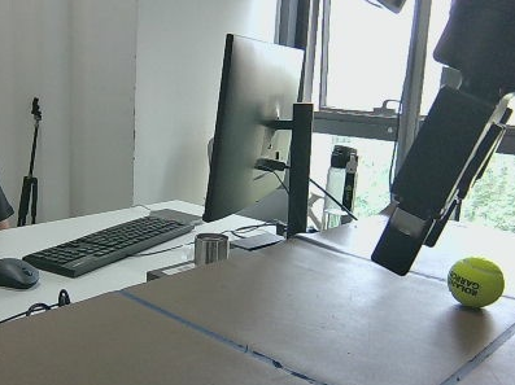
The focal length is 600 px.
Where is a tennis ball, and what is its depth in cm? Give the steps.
Location: (476, 279)
Edges: (476, 257), (476, 306)
Span in the image = 306 - 257 = 49 px
Actual span ≈ 6.4 cm
Depth = focal length * actual span / span in the image = 600 * 6.4 / 49 = 78.4 cm
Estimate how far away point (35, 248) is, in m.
1.244
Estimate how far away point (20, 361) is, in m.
0.607
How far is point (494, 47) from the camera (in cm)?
30.5
